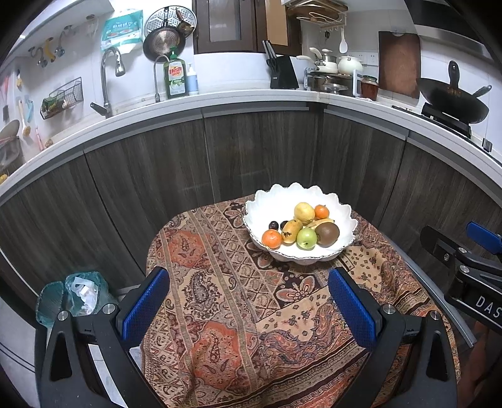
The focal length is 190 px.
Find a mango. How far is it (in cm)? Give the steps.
Location: (292, 231)
Opposite edges: (283, 243), (296, 219)
Size in pixels = √((296 - 283)² + (243 - 219)²) = 27 px
Real size ≈ 6.6 cm
Depth = focal length × real size / size in pixels = 190 × 6.6 / 27 = 46.4 cm
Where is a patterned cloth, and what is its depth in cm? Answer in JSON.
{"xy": [232, 301], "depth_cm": 34.8}
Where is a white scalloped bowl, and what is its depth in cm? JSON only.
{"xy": [342, 217], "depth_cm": 47.8}
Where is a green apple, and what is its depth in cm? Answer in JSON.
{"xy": [307, 238], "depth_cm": 42.5}
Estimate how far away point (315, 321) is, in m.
0.304
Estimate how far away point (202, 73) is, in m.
0.851
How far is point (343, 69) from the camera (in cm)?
78.7
